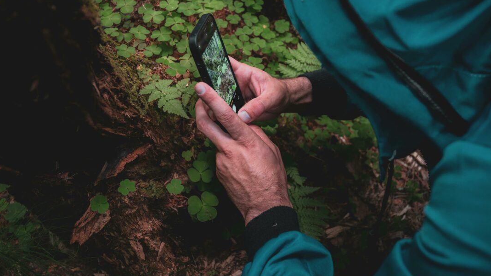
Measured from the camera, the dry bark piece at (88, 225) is 19.9 in away.
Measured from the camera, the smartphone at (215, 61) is 20.3 in away.
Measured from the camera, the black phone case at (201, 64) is 18.7 in away.
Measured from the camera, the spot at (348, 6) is 14.2 in away.
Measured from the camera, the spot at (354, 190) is 28.0 in away.
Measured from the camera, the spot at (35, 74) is 14.3 in away.
